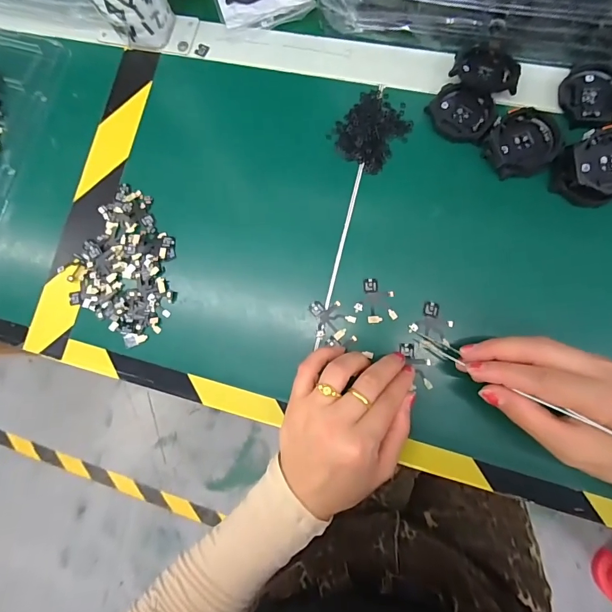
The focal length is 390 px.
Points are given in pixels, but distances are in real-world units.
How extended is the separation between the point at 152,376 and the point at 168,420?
0.865m

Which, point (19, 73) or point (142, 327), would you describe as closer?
point (142, 327)

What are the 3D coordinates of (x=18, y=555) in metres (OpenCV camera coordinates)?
(-0.815, 0.704, 1.135)

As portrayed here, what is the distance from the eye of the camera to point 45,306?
342 mm

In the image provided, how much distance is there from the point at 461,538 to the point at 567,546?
0.774 meters

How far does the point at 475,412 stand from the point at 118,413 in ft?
3.528

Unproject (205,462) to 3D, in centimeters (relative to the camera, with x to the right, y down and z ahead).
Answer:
(-27.7, 42.7, 109.0)

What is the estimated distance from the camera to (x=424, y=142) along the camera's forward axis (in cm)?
32.7

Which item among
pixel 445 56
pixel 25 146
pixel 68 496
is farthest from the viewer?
pixel 68 496

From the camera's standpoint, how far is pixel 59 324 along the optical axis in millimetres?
339

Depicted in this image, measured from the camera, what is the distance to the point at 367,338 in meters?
0.311

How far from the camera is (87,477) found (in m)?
1.116

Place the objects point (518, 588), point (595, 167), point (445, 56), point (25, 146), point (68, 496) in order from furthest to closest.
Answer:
point (68, 496) > point (518, 588) > point (25, 146) > point (445, 56) > point (595, 167)

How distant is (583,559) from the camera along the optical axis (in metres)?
0.973

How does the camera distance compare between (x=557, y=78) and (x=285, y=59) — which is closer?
(x=557, y=78)

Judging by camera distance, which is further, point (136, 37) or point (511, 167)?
point (136, 37)

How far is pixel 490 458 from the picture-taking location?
0.303m

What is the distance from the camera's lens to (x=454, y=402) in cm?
31.5

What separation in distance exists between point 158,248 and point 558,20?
1.232ft

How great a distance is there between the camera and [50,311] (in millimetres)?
340

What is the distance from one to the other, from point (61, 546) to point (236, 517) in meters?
1.149

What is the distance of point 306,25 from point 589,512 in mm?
456

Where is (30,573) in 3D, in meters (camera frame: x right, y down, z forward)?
(-0.776, 0.749, 1.129)
